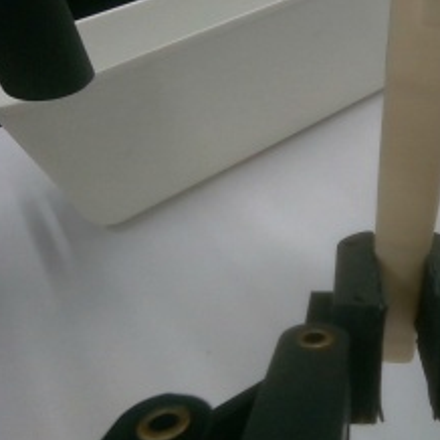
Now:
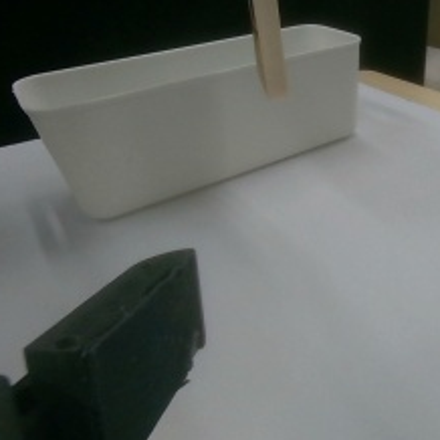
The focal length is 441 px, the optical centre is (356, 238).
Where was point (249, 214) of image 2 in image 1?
[284, 208]
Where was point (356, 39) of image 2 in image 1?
out of view
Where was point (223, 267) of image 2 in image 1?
[261, 288]
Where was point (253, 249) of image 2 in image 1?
[295, 259]
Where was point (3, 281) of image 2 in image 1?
[4, 319]
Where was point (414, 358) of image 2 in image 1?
out of view
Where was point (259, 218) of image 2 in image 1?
[297, 213]
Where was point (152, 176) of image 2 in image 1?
[161, 168]
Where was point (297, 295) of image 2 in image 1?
hidden
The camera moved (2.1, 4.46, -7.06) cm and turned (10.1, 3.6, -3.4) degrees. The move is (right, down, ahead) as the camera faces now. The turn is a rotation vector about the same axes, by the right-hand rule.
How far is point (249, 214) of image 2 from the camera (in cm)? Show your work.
In image 1: (284, 208)
Lens distortion: small
Corrected for the turn = (284, 208) rotated by (-10.1, -3.6, 3.4) degrees = (255, 281)
Shift in y = 281 - 214 = 67 px
Pixels from centre = 281 - 238 = 43 px
Depth = (focal length · move down - pixels from centre · move ahead) / shift = (441 · 4.46 - 43 · (-7.06)) / 67 = (1966.86 - (-303.58)) / 67 = 2270.44 / 67 = 33.9 cm
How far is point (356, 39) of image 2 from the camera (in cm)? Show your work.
In image 1: out of view, so can't triangulate
Estimated depth ≈ 40.6 cm
